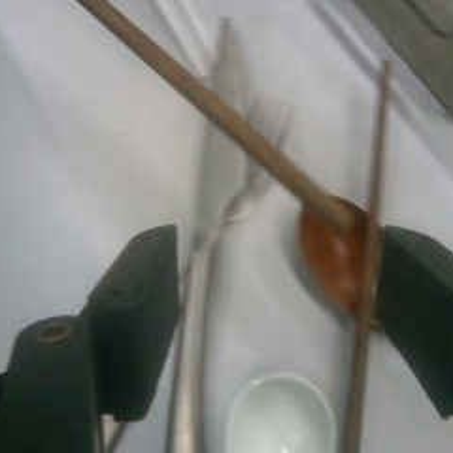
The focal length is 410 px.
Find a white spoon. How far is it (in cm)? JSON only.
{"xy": [280, 416], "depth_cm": 16.2}
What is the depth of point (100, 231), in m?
0.198
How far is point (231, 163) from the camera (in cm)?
19.3
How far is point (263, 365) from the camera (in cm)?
18.1
